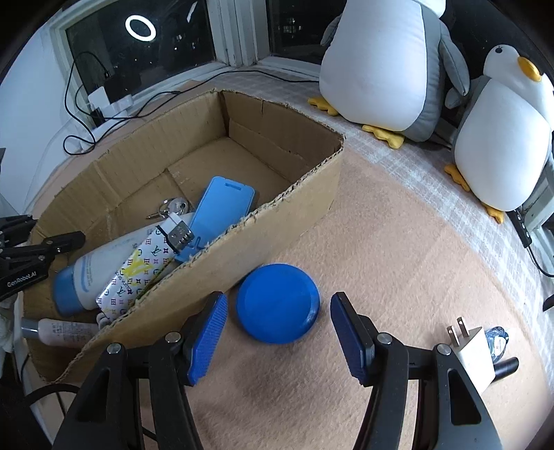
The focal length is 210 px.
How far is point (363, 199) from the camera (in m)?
0.172
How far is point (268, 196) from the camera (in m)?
0.171
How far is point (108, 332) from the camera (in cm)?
6.4
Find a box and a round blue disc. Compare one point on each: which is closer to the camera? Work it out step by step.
Box: pixel (256, 143), depth ≈ 18.9 cm
Round blue disc: pixel (277, 299), depth ≈ 12.2 cm
Depths: 12.2 < 18.9
Closer: round blue disc
